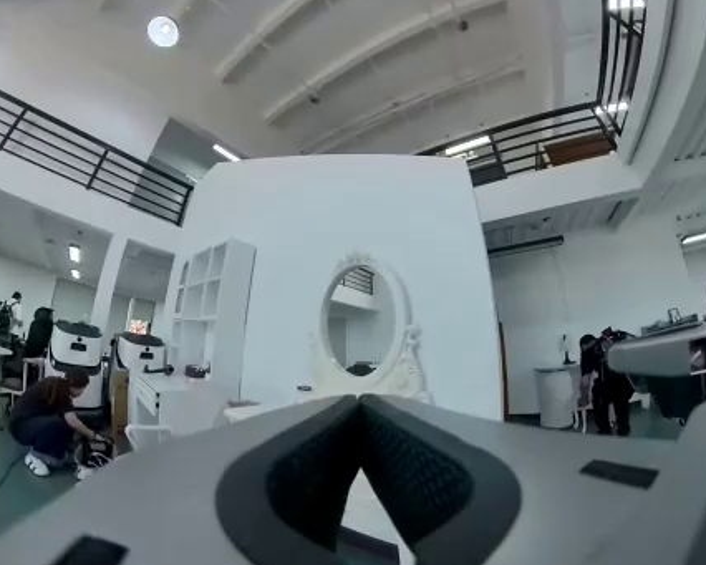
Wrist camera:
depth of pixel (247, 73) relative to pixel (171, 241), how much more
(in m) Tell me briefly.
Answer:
Depth-wise, pixel (247, 73) exceeds pixel (171, 241) by 0.61 m.
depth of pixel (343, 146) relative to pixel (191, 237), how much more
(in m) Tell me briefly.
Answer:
Depth-wise, pixel (343, 146) exceeds pixel (191, 237) by 2.59 m.
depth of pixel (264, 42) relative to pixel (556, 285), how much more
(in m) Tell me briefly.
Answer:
Depth-wise, pixel (264, 42) exceeds pixel (556, 285) by 0.43 m.
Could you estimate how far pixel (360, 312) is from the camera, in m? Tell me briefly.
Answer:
Looking through the camera, pixel (360, 312) is about 1.30 m away.
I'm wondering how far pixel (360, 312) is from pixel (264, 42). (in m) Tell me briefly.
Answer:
The 3D distance between pixel (264, 42) and pixel (360, 312) comes to 5.14 m.
